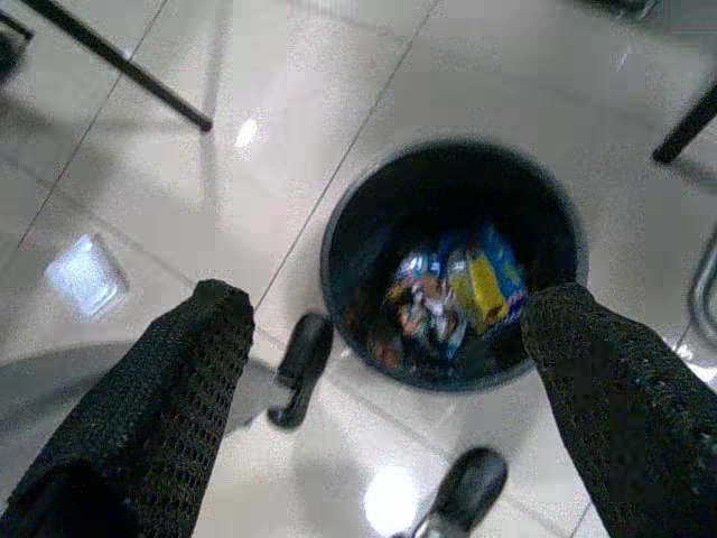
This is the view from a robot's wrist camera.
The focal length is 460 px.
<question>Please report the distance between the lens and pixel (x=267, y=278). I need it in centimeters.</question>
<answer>76.1 cm.</answer>
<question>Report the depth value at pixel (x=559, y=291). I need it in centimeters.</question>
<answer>9.5 cm.</answer>
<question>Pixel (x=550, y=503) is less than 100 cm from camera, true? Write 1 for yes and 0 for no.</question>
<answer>1</answer>
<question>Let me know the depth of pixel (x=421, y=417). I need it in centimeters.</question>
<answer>65.4 cm.</answer>
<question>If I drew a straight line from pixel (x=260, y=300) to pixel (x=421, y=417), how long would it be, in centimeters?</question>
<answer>31.8 cm.</answer>
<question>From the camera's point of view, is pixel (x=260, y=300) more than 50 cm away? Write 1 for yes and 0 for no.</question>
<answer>1</answer>
